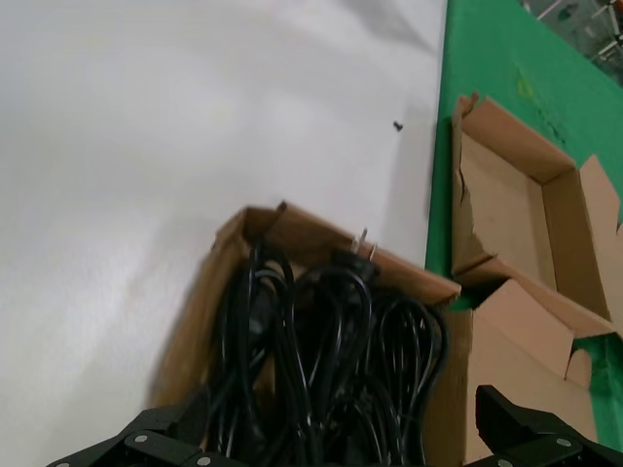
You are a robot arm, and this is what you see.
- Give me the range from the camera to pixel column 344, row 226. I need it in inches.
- 14.3 in
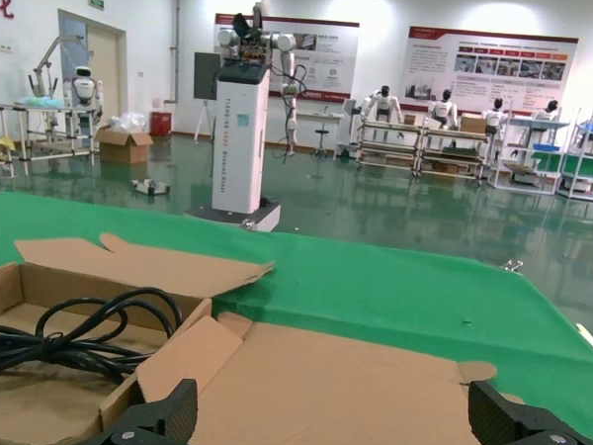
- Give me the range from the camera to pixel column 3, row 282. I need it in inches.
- 17.4 in
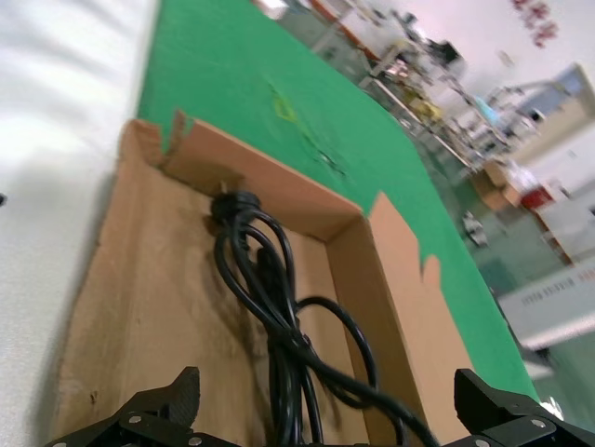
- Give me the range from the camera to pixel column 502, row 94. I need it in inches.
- 204.3 in
